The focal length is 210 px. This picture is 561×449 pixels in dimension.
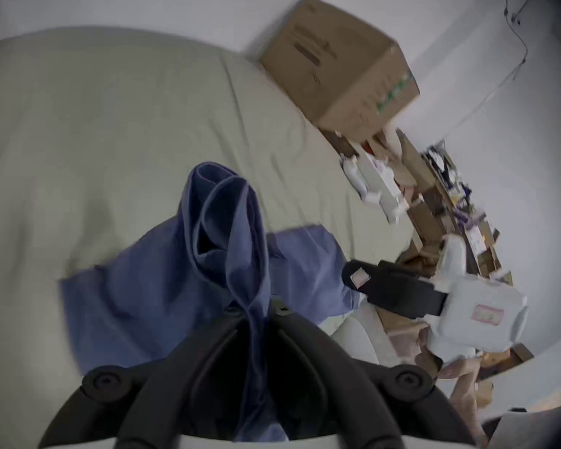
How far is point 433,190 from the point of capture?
4.680 feet

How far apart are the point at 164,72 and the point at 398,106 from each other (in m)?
1.077

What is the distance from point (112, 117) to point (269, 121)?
0.417m

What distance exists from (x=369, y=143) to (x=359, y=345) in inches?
45.35

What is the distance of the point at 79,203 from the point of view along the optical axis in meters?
0.175

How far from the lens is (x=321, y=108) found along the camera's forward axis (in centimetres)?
74.8

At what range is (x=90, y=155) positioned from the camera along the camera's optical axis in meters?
0.204

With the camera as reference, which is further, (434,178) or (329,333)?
(434,178)

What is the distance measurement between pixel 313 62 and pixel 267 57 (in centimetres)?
32.6

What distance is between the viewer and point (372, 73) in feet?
1.967

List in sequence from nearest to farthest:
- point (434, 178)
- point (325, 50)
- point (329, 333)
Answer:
1. point (329, 333)
2. point (325, 50)
3. point (434, 178)

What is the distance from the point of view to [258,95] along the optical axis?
0.618 metres

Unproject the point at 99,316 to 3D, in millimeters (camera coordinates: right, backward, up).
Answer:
(-167, -135, -92)

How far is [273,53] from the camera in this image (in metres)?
0.841

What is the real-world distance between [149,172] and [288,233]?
0.810ft

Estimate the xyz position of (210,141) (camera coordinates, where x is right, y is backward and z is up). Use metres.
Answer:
(-0.134, -0.368, 0.161)

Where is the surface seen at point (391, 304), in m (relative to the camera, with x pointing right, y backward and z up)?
(0.120, -0.195, -0.086)

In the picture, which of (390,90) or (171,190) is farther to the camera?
(390,90)

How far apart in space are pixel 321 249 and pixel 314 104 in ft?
2.198

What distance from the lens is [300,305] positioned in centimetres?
28.1

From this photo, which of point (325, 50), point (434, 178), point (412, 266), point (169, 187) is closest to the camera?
point (169, 187)

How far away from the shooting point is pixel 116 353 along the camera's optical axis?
0.128 metres

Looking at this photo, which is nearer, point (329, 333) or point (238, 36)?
point (329, 333)
